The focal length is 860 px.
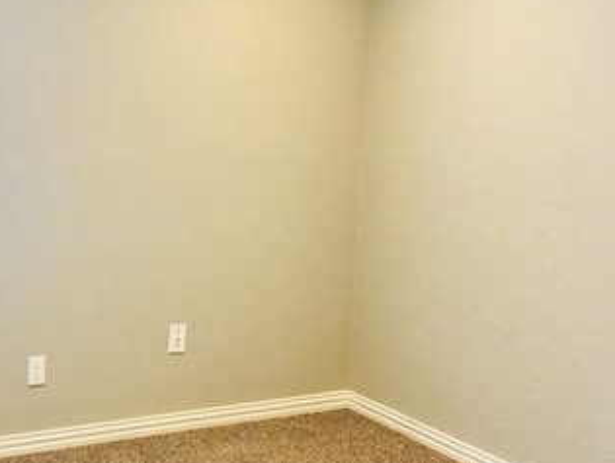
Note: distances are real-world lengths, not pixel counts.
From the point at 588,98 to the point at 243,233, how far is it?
141 centimetres

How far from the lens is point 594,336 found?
296cm

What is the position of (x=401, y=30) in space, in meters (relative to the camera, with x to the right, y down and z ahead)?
(0.38, -0.83, 3.69)

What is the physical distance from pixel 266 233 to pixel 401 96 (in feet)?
2.62

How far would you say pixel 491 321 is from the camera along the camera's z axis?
3.32 meters

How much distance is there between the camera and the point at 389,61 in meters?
3.74

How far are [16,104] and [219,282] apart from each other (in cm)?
110

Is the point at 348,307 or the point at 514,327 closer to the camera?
the point at 514,327

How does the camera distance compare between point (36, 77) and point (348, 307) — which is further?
point (348, 307)

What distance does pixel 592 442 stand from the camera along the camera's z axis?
2.97 meters

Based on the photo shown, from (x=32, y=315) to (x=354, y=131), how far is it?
161 centimetres

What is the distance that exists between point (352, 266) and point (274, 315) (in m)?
0.45

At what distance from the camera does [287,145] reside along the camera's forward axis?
366cm

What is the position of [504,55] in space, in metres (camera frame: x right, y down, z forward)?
(0.71, -0.63, 3.25)

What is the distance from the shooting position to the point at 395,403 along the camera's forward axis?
3751mm

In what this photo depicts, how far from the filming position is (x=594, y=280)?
2956 millimetres

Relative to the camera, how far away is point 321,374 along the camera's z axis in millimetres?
3915

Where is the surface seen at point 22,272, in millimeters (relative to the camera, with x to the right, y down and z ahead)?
(-1055, 151, 3086)

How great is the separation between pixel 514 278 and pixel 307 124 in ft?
3.57

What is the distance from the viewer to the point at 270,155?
3.61m

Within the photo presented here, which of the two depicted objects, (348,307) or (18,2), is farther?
(348,307)
